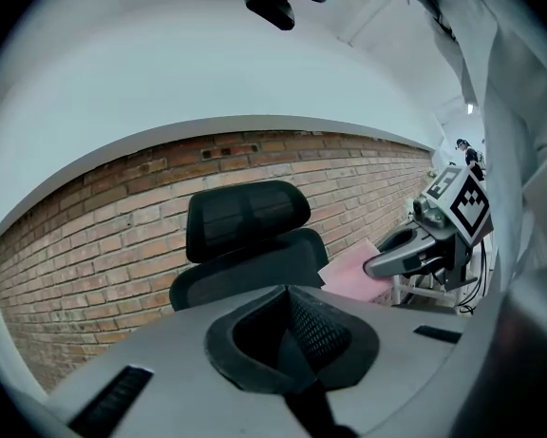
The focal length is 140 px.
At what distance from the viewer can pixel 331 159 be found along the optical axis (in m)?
0.763

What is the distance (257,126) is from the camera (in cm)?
56.0

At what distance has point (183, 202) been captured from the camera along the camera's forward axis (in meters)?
0.522

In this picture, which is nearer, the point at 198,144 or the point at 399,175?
the point at 198,144

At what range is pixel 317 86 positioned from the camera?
573 mm

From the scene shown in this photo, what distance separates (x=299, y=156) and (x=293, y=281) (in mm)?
595

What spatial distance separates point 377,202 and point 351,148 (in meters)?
0.421

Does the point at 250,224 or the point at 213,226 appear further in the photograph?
the point at 250,224

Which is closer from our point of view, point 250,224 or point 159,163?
point 250,224

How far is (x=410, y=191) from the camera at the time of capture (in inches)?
42.59

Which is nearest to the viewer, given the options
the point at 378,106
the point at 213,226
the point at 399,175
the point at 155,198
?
the point at 213,226

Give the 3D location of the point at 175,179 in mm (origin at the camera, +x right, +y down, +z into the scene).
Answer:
(-404, -161, 517)

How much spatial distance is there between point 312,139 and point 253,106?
0.410 m

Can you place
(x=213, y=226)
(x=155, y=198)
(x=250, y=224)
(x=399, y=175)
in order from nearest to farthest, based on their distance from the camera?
1. (x=213, y=226)
2. (x=250, y=224)
3. (x=155, y=198)
4. (x=399, y=175)

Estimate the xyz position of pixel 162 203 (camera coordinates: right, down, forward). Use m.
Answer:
(-0.442, -0.059, 0.496)

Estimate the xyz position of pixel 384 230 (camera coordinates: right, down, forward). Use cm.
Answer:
(77.6, 8.4, 83.9)

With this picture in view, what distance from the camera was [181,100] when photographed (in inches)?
15.04

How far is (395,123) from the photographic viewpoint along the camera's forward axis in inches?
33.78

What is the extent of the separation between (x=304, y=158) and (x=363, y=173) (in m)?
0.471

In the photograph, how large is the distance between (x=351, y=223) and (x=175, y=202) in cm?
87.8

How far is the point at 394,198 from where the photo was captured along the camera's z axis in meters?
0.943

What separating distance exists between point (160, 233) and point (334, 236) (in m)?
0.791

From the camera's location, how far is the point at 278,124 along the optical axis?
57.7 cm
